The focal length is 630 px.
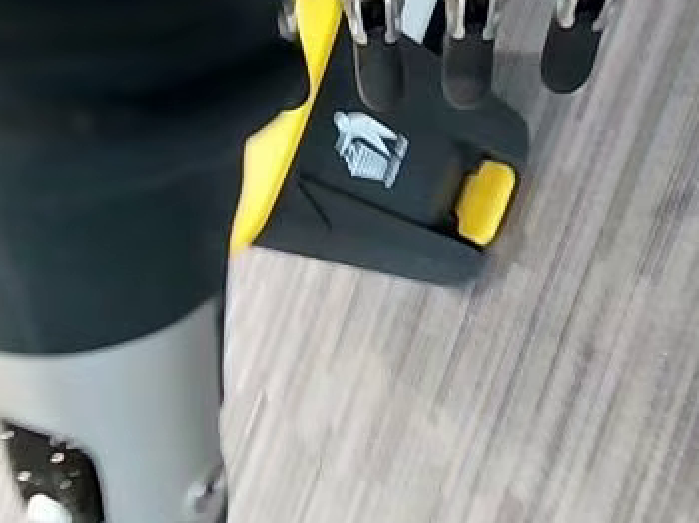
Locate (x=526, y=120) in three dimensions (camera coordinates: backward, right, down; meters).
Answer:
(-0.889, 0.257, -0.204)

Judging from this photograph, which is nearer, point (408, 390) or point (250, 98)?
point (250, 98)

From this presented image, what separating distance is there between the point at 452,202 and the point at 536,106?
18.3cm

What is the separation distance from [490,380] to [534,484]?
0.448 ft

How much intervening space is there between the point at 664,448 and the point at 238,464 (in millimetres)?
816

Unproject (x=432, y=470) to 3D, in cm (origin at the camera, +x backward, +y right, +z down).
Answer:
(-88.6, 11.7, 28.9)

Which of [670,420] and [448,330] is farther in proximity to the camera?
[448,330]

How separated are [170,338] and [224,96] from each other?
0.106 feet

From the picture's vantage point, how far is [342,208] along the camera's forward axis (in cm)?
74.1

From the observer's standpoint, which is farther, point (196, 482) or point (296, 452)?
point (296, 452)

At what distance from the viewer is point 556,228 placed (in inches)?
31.84

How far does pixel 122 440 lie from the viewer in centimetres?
8.4

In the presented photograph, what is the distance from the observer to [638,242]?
723mm

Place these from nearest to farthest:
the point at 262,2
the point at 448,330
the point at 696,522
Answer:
the point at 262,2 < the point at 696,522 < the point at 448,330

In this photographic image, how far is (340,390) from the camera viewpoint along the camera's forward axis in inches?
42.05

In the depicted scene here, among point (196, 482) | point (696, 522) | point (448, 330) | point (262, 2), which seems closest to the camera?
point (262, 2)

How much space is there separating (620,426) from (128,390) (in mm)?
722

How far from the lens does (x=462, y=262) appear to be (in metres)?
0.910

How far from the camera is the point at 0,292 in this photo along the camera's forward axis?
67 mm

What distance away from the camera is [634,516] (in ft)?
2.203

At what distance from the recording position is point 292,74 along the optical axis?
71 millimetres

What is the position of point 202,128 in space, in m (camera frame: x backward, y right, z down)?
(-0.062, -0.015, -0.013)

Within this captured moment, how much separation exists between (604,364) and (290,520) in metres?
0.624
